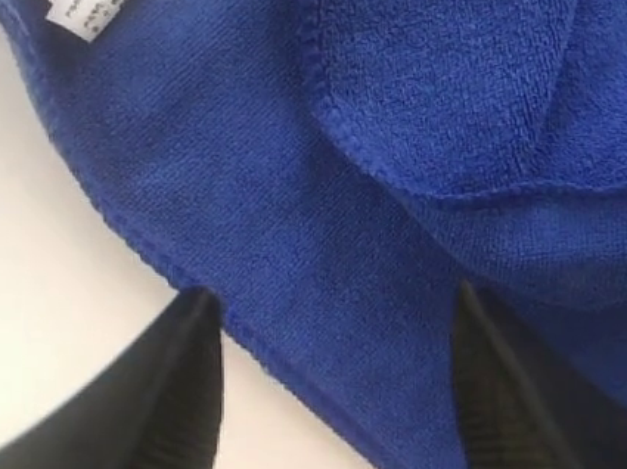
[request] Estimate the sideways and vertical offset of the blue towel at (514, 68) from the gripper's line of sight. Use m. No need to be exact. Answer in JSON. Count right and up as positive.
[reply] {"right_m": 0.05, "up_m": 0.02}
